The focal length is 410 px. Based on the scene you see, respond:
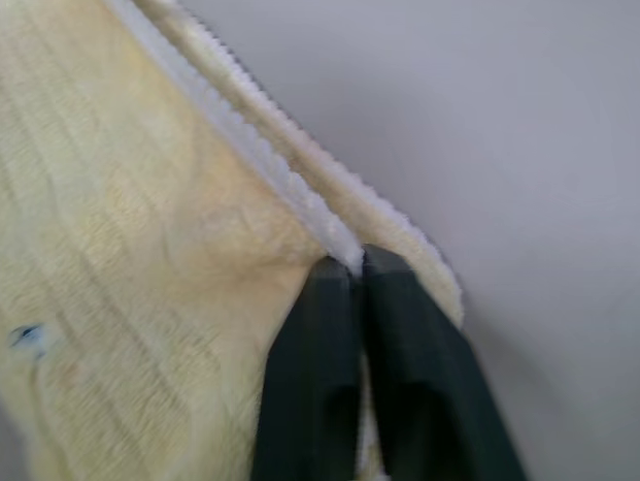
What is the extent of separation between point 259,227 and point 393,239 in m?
0.033

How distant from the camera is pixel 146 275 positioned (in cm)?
10.7

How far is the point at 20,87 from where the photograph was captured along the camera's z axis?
0.141 m

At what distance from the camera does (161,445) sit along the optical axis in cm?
8.7

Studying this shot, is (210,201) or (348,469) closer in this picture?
(348,469)

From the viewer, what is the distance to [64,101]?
13.5 cm

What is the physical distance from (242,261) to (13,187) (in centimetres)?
8.5

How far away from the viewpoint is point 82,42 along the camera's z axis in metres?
0.141

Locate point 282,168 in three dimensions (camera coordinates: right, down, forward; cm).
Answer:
(-0.9, -1.8, 10.1)

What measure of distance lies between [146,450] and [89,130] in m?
0.098

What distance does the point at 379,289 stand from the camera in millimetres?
73

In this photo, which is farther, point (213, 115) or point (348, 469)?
point (213, 115)

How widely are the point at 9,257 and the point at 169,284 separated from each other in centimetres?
5.5

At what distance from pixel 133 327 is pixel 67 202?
0.155 feet

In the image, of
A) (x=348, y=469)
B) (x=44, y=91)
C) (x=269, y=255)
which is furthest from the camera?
(x=44, y=91)

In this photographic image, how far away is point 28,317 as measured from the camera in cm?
10.8

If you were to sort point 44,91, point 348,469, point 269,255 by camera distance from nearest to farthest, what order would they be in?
point 348,469 → point 269,255 → point 44,91

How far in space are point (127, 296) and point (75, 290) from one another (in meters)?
0.016

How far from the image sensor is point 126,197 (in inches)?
4.62

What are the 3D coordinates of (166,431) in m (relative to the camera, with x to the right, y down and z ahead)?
(-0.034, 0.042, 0.088)

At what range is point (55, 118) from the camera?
0.133m

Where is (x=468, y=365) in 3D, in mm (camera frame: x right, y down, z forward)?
(23, 19, 63)

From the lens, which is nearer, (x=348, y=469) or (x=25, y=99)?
(x=348, y=469)
